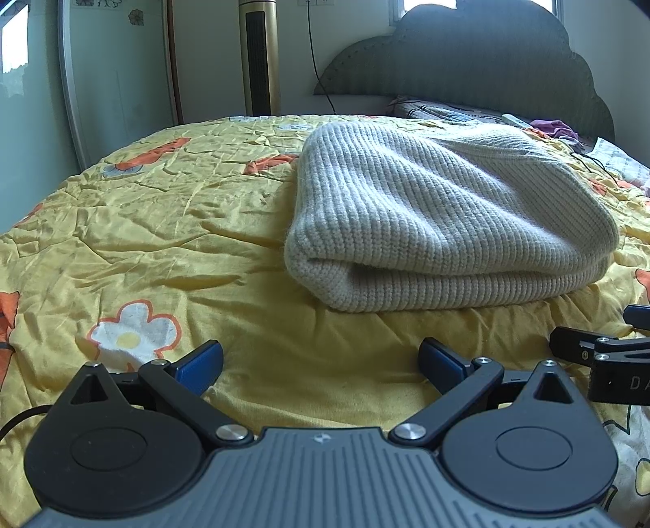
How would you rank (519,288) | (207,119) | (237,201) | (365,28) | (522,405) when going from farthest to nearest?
(207,119)
(365,28)
(237,201)
(519,288)
(522,405)

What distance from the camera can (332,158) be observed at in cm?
20.0

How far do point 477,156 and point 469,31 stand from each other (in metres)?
1.542

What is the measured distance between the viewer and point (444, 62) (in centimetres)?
120.8

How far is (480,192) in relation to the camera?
203 millimetres

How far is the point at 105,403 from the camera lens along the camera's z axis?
0.201ft

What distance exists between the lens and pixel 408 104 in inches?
46.05

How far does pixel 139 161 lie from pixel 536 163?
560mm

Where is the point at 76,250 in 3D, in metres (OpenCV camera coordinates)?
(-0.241, -0.019, 0.228)

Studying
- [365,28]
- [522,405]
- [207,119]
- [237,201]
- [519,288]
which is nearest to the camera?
[522,405]

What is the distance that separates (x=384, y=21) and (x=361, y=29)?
0.431ft

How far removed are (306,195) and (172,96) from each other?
1635mm

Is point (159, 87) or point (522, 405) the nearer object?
point (522, 405)

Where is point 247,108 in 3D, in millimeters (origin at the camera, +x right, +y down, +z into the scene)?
(-280, -609, 1011)

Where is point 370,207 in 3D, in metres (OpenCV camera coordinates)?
(0.025, -0.033, 0.156)

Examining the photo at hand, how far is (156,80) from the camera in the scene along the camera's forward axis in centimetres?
112.4

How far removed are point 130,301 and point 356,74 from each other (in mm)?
1507

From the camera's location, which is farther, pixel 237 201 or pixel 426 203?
pixel 237 201

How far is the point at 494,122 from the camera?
3.095 ft

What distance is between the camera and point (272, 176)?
35.0cm

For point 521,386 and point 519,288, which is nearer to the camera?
point 521,386

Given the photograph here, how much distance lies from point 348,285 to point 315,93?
1.456 m

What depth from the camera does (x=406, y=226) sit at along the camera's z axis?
0.500 ft
